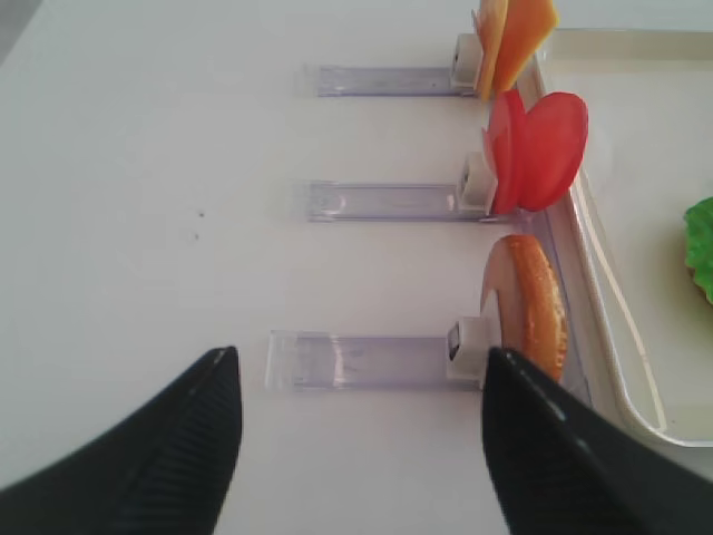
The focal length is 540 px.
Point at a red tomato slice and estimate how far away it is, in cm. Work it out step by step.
Position in the image: (558, 122)
Edge pixels: (549, 204), (560, 92)
Size in pixels = sqrt((560 - 549)**2 + (204 - 92)**2) = 113 px
Real size ~ 7.3 cm
Distance from the camera = focal length * real size / size in pixels = 540 * 7.3 / 113 = 34.9 cm
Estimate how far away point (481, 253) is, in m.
0.377
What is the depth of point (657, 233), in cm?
38.6
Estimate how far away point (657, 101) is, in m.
0.464
